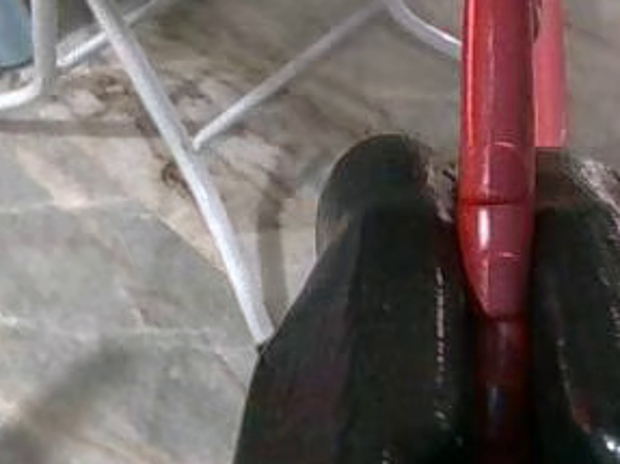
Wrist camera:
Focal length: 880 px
How far away does point (x=424, y=55) sit from the point where this was shot?
Answer:
119 centimetres
What's the camera's distance to point (x=513, y=111)?
Answer:
7 centimetres
Estimate how far from the lens point (x=530, y=352) is.
Answer:
7 centimetres
What's the depth to point (x=523, y=432)?
Answer:
7 centimetres
Point (x=5, y=173) — depth?
Answer:
112 centimetres
Report the depth difference of point (x=33, y=115) with respect to point (x=135, y=396).
Answer:
24 centimetres
